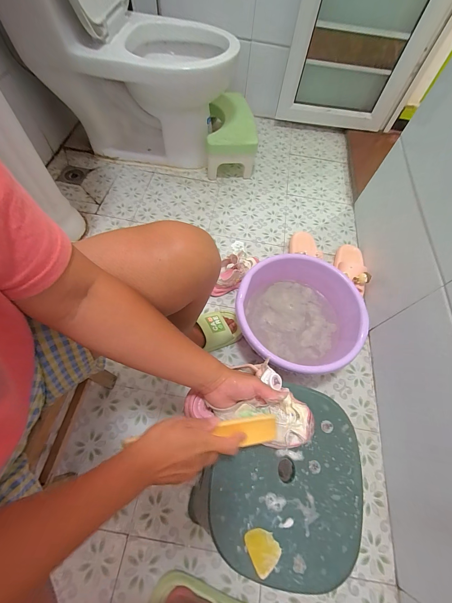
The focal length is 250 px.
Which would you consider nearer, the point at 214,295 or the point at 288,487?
the point at 288,487

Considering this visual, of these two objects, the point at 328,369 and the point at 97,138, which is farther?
the point at 97,138

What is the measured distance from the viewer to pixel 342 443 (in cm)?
43.0

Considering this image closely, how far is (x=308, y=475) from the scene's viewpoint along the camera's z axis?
0.41 metres

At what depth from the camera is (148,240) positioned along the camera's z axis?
33.4cm

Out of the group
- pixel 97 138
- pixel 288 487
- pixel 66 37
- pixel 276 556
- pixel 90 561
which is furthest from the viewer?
pixel 97 138

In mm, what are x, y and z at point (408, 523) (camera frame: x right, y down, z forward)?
(407, 497, 566)

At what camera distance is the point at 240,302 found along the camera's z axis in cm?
67.4

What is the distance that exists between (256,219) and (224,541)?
0.99 metres

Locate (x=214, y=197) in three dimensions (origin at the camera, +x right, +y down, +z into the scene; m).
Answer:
(-0.051, -0.464, 1.124)

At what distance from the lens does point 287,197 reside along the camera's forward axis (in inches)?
44.90

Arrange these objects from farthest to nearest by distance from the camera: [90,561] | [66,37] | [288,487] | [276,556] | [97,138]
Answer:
[97,138], [66,37], [90,561], [288,487], [276,556]

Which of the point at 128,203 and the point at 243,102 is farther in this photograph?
the point at 243,102

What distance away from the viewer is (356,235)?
3.447 feet

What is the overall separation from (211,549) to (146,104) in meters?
1.45

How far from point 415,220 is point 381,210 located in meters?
0.19

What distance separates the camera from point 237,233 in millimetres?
1022

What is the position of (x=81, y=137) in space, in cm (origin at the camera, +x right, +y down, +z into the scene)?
(-67.3, -76.7, 118.3)

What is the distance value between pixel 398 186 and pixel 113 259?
1.07m

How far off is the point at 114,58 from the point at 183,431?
1173mm

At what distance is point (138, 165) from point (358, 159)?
1.21 m

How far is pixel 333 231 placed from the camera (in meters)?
1.05

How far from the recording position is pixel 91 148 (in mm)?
1225
